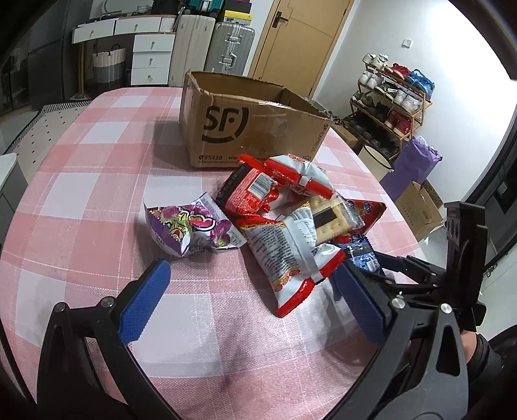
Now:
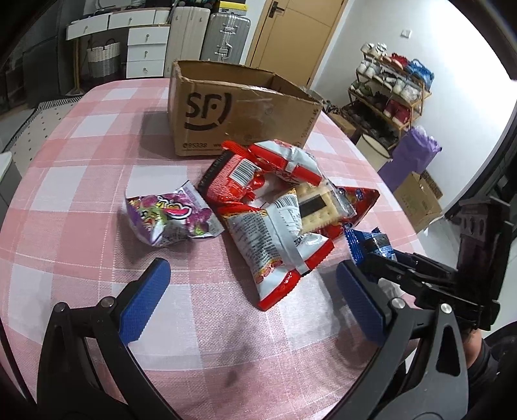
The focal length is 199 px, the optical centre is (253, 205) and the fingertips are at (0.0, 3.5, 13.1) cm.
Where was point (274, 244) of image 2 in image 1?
[293, 254]
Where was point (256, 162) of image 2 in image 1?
[272, 175]
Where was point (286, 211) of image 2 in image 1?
[303, 224]
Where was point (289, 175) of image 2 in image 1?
[302, 189]
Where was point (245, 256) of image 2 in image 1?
[264, 265]
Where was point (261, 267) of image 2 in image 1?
[281, 276]
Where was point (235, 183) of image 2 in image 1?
[253, 196]
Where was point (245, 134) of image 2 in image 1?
[259, 148]
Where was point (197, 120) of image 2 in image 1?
[214, 133]
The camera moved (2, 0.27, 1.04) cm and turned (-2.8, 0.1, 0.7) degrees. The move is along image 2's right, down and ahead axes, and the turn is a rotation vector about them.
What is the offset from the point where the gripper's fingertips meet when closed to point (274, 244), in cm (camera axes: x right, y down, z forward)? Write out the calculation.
In image 1: (293, 254)
Lens distortion: small
Without the rotation = (293, 254) rotated by (2.8, -0.1, -0.7) degrees = (293, 243)
Disparity in x = 293 - 274 = 19 px
Pixels from centre = 293 - 253 = 40 px
Depth = (focal length * move right - pixels from centre * move ahead) / disparity = (199 * 2 - 40 * 1.04) / 19 = (398 - 41.6) / 19 = 356.4 / 19 = 18.8 cm
Right of the camera = (x - centre x) * depth / focal length = (274 - 253) * 18.8 / 199 = 2.0 cm
Down from the camera = (y - centre y) * depth / focal length = (244 - 205) * 18.8 / 199 = 3.7 cm
Offset = (right, down, depth) - fingertips = (2.0, 3.7, 18.8) - (0.0, 3.5, 13.1) = (2.0, 0.2, 5.7) cm
Would the fingertips close on that exact spot? no
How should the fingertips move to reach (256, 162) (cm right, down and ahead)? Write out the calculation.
In image 1: (272, 175)
Lens distortion: small
Without the rotation = (272, 175) rotated by (2.8, -0.1, -0.7) degrees = (271, 165)
Disparity in x = 271 - 256 = 15 px
Pixels from centre = 271 - 253 = 18 px
Depth = (focal length * move right - pixels from centre * move ahead) / disparity = (199 * 2 - 18 * 1.04) / 15 = (398 - 18.72) / 15 = 379.28 / 15 = 25.3 cm
Right of the camera = (x - centre x) * depth / focal length = (256 - 253) * 25.3 / 199 = 0.4 cm
Down from the camera = (y - centre y) * depth / focal length = (162 - 205) * 25.3 / 199 = -5.5 cm
Offset = (right, down, depth) - fingertips = (0.4, -5.5, 25.3) - (0.0, 3.5, 13.1) = (0.4, -9.0, 12.2) cm
Would the fingertips close on that exact spot? no
